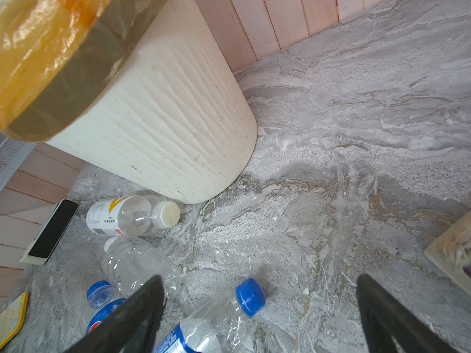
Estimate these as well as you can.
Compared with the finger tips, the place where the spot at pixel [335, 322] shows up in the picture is lower.
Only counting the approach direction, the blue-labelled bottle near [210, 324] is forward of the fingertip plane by 5.1 centimetres.
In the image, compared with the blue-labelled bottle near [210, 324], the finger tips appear higher.
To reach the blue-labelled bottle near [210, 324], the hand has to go left.
